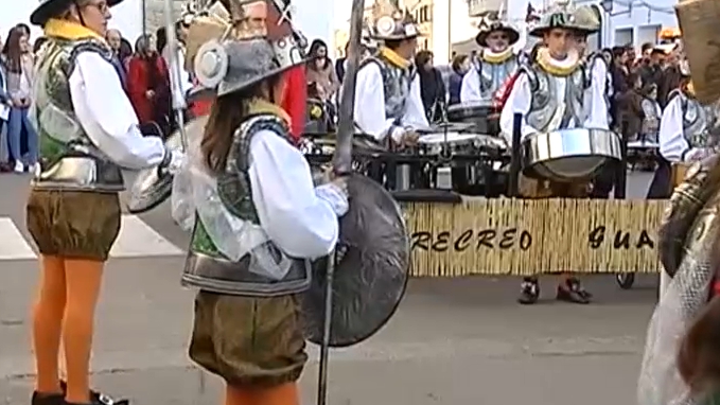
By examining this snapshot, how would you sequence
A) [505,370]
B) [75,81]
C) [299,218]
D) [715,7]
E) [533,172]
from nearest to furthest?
[715,7] → [299,218] → [75,81] → [505,370] → [533,172]

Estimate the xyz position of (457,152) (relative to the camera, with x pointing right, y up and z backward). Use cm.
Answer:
(65, 34, -906)

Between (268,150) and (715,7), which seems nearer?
(715,7)

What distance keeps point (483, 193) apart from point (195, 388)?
3.74 m

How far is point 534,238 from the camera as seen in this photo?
8.36 metres

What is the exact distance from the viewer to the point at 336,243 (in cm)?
377

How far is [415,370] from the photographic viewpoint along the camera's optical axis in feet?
22.0

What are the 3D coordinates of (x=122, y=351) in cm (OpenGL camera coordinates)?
(-126, -79, -721)

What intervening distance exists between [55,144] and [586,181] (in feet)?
13.0

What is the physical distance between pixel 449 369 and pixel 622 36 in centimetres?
1912

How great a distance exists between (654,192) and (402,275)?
6795mm

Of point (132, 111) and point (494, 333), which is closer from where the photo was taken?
point (132, 111)

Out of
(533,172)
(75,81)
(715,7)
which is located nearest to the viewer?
(715,7)

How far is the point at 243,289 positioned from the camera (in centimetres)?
376

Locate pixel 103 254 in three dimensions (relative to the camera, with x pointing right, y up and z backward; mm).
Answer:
(-1066, -219, -5669)

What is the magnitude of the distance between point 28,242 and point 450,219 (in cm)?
456

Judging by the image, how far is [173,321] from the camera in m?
7.99

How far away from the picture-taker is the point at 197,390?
6.32 metres

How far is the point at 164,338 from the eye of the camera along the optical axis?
7.52 m

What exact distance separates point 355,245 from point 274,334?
1.14 feet

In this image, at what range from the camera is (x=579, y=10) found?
357 inches

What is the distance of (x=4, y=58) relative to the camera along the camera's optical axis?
59.1 feet

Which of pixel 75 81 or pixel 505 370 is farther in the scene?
pixel 505 370
